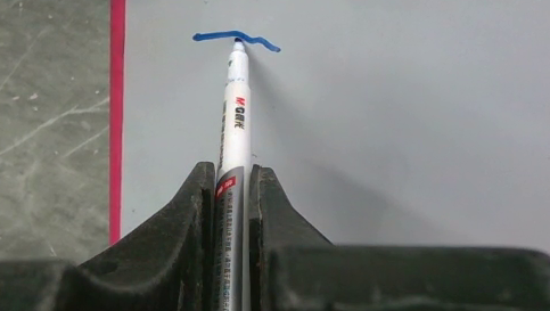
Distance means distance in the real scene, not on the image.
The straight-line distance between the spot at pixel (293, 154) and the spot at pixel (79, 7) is 10.5 inches.
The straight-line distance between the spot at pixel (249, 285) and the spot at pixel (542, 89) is 7.5 inches.
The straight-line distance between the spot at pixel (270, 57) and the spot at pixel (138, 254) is 5.8 inches.
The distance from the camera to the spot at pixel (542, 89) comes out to 9.1 inches.
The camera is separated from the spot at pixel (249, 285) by 4.1 inches.
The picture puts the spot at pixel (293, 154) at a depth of 9.9 inches.
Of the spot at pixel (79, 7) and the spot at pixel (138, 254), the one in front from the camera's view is the spot at pixel (138, 254).
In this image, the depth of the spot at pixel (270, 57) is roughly 8.5 inches.
